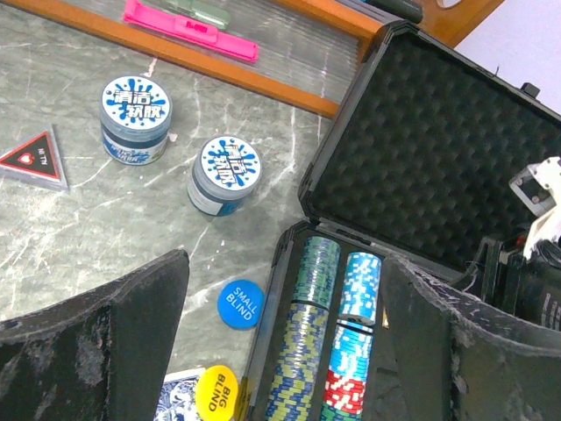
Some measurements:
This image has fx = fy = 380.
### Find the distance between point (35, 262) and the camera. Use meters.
Roughly 0.348 meters

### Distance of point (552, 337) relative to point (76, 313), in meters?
Roughly 0.097 meters

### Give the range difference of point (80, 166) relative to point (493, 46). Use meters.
Roughly -0.197 meters

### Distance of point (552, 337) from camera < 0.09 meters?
Yep

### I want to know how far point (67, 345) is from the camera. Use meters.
Roughly 0.074 meters

